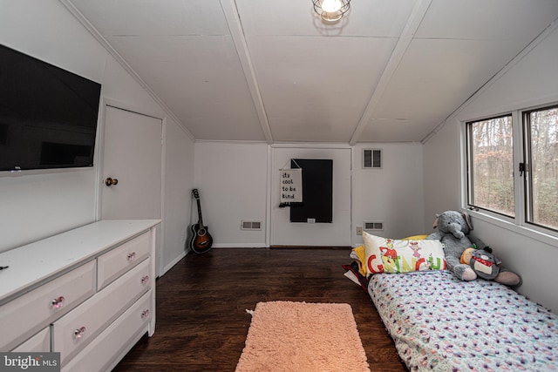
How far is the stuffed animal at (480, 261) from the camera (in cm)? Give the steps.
Opposite edges: (460, 261), (500, 261)
Physical size ≈ 32.9 cm
Apparent size = 500 - 460 = 40 px
Focal length ≈ 220 px
Distance = focal length × physical size / apparent size = 220 × 32.9 / 40 = 180.9 cm
